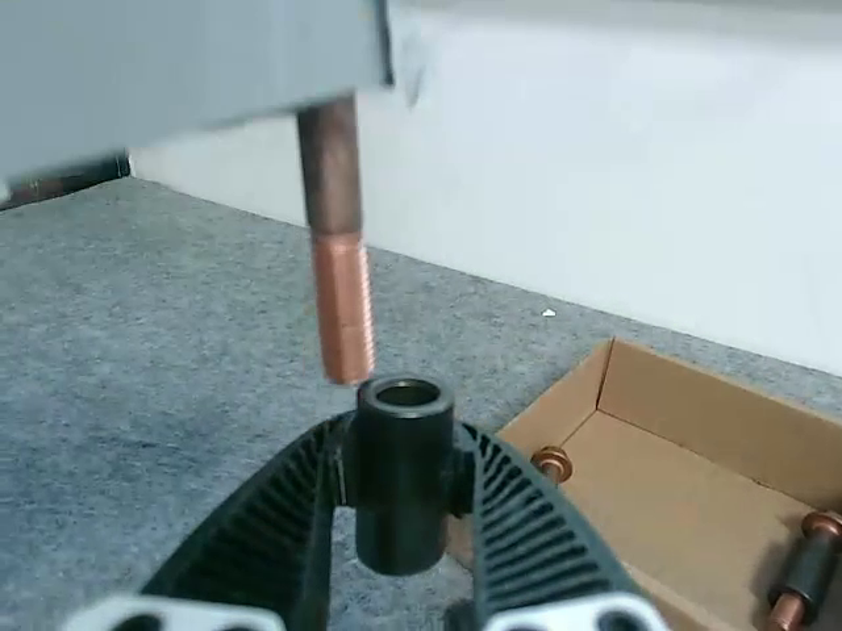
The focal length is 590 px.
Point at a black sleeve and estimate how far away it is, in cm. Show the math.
Pixel: (400, 493)
Edge pixels: (401, 376), (401, 575)
Size in the image = 575 - 376 = 199 px
Actual size: about 3.9 cm
Distance from the camera = focal length * actual size / size in the image = 590 * 3.9 / 199 = 11.6 cm
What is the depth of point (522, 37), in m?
0.438
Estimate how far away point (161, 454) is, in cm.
31.3
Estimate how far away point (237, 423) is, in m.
0.337
